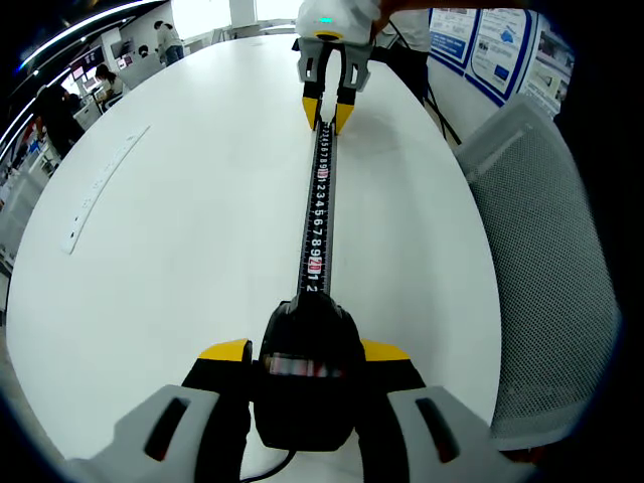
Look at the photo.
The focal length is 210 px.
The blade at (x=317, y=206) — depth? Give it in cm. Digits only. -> 18.8
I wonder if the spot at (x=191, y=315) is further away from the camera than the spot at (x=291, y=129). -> No
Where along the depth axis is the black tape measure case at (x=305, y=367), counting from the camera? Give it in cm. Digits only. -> 6.8
